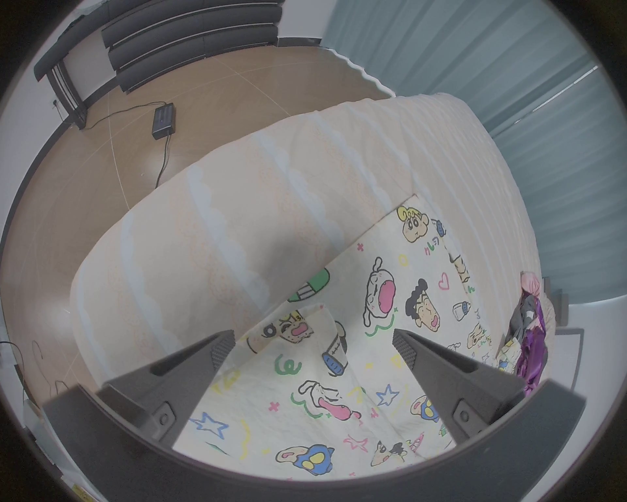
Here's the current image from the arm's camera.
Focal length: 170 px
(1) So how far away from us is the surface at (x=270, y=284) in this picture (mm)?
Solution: 120mm
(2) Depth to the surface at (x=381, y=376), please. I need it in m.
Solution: 0.126m
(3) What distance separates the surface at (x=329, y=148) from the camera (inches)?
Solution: 6.4in
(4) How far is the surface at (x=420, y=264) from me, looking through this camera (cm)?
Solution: 16.2cm
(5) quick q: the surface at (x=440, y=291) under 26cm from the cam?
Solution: yes
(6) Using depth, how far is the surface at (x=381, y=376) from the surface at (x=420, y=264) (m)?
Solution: 0.117m
